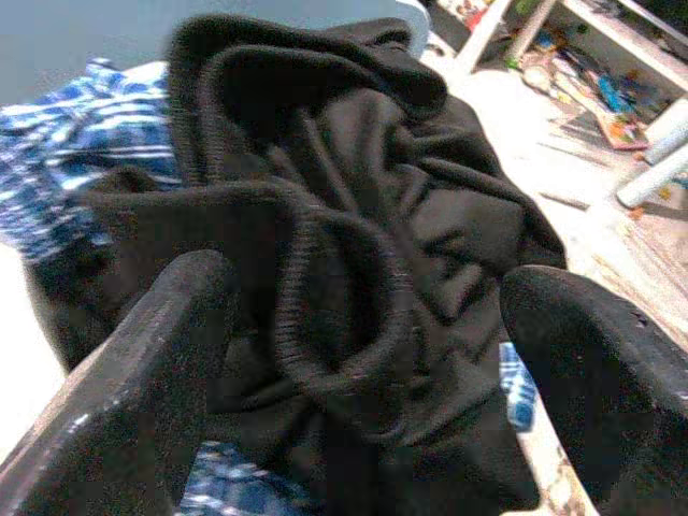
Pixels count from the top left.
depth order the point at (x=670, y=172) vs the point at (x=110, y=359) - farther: The point at (x=670, y=172)
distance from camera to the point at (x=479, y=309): 20.7 cm
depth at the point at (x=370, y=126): 19.7 cm
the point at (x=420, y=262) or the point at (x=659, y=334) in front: The point at (x=659, y=334)
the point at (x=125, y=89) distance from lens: 21.6 cm
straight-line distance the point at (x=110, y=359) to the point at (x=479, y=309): 17.6 cm
